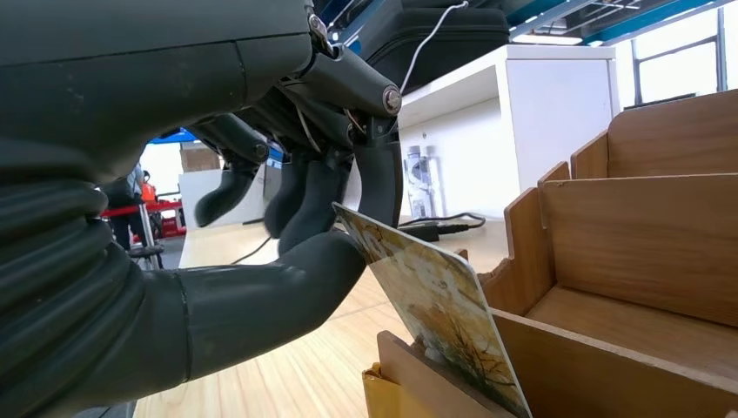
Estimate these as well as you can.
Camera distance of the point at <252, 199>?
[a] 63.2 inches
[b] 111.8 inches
[a]
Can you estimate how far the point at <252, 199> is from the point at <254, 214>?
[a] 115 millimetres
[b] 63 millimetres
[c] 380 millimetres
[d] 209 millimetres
[b]
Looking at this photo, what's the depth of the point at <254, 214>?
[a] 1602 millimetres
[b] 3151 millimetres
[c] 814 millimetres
[a]
